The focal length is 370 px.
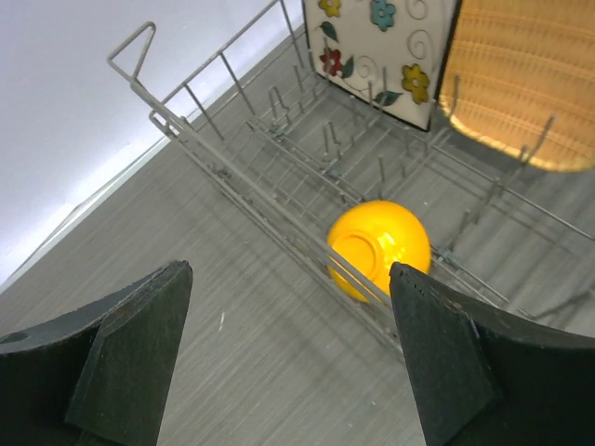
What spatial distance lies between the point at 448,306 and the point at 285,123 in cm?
53.0

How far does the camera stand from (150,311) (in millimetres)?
106

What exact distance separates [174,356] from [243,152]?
49.0 centimetres

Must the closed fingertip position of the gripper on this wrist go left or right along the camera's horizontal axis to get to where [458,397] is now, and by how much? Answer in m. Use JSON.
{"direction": "right", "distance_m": 0.043}

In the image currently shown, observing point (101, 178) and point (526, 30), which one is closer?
point (526, 30)

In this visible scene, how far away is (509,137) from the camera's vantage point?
16.27 inches

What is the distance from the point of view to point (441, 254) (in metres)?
0.436

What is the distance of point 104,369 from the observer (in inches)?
3.19

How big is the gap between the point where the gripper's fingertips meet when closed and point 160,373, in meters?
0.061

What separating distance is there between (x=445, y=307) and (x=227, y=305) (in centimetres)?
42.5

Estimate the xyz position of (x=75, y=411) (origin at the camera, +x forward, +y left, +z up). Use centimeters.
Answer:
(7.0, 4.3, -3.6)

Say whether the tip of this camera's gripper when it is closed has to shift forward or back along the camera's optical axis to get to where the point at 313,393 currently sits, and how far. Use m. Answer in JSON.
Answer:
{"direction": "forward", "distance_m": 0.266}

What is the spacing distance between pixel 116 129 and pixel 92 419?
0.642 m

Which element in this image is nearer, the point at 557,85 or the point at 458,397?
the point at 458,397

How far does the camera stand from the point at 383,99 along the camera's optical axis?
0.480 meters

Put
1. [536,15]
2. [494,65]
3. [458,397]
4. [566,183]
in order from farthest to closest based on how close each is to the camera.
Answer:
[566,183] → [494,65] → [536,15] → [458,397]

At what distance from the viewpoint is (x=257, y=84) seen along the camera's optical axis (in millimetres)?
648

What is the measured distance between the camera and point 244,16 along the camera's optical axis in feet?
2.138

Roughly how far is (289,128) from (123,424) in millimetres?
533

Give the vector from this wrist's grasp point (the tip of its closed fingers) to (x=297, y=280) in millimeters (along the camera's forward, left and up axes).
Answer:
(329, -2, -54)

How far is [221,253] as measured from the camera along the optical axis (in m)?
0.526

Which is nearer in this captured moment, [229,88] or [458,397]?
[458,397]

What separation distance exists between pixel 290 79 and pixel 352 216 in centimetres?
36.0

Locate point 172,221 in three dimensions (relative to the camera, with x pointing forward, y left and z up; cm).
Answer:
(57.6, 19.9, 0.5)

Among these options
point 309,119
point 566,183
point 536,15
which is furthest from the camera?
point 309,119

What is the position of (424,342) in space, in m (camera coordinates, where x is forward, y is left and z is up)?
(0.113, -0.039, -0.037)

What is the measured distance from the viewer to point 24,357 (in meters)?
0.057
